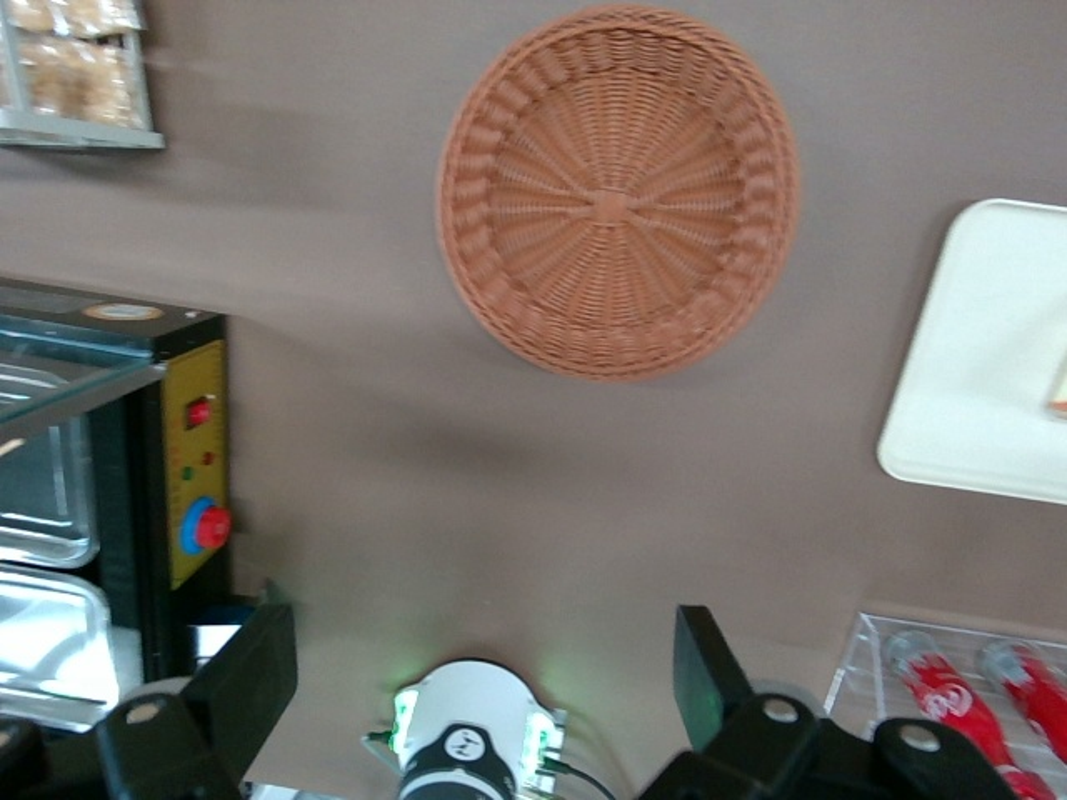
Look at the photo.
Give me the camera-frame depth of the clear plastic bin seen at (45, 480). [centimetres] 60.1 centimeters
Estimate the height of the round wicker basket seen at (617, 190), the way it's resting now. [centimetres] 5.4 centimeters
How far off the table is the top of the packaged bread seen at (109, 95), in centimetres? 5.0 centimeters
